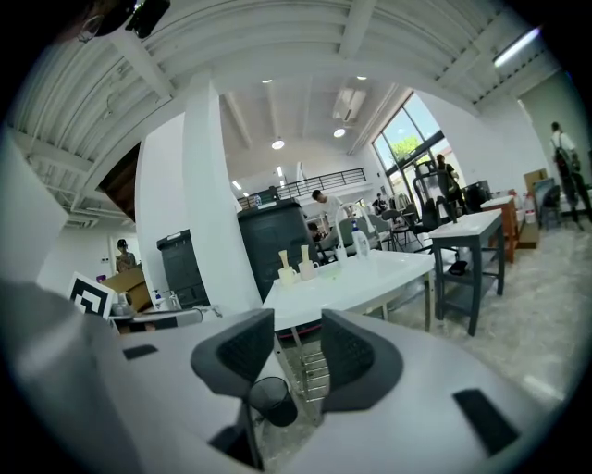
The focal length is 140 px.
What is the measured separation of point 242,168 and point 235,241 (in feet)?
19.992

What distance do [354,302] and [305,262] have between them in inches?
16.94

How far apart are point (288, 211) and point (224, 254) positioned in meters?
0.555

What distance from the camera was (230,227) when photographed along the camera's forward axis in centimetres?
76.2

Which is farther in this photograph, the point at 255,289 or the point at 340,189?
the point at 340,189

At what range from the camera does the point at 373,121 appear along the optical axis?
163.46 inches

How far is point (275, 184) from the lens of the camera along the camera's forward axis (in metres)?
6.069

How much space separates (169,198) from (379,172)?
7.496 metres

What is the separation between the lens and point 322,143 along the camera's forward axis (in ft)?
19.635

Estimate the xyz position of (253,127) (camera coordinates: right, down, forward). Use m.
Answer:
(-1.686, -4.340, 4.457)

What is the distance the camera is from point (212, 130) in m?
0.719

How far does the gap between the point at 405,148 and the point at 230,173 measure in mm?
7346

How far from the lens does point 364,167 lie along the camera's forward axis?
621.8 centimetres

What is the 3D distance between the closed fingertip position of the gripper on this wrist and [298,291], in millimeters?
544

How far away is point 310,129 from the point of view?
196.24 inches

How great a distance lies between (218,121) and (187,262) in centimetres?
116.8

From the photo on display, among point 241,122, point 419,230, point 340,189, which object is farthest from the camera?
point 340,189

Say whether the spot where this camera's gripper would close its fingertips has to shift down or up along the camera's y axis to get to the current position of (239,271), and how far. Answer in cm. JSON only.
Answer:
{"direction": "down", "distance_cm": 12.4}

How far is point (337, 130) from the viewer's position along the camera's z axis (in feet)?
16.438

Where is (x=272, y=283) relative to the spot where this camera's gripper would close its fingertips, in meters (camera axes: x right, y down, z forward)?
(-0.172, 0.270, 0.861)

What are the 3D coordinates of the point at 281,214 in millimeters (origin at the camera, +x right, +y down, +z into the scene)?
(-115, -181, 1017)

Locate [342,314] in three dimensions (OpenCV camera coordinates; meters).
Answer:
(0.032, 0.053, 0.088)

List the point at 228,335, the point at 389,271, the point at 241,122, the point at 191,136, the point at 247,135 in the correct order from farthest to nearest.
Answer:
the point at 247,135 → the point at 241,122 → the point at 191,136 → the point at 389,271 → the point at 228,335

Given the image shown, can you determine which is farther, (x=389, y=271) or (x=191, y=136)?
(x=191, y=136)

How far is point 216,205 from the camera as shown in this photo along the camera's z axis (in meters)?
0.668

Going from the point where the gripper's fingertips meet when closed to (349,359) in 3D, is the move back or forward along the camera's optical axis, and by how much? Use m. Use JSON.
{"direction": "back", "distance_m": 0.039}

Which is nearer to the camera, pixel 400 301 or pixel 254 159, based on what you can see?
pixel 400 301
